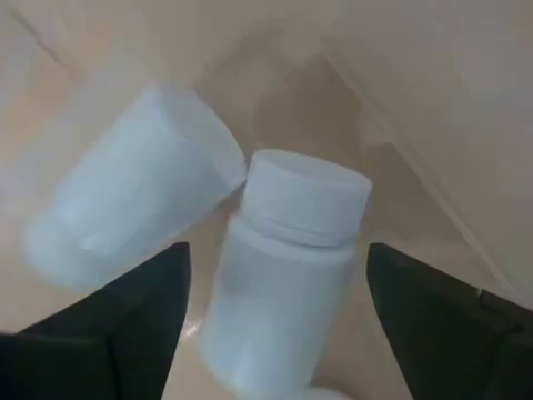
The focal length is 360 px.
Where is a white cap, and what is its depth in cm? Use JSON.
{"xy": [307, 195], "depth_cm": 9.8}
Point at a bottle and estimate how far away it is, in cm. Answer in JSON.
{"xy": [282, 278], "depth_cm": 10.2}
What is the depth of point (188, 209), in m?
0.118
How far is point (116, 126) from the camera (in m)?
0.118
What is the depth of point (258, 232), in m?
0.104
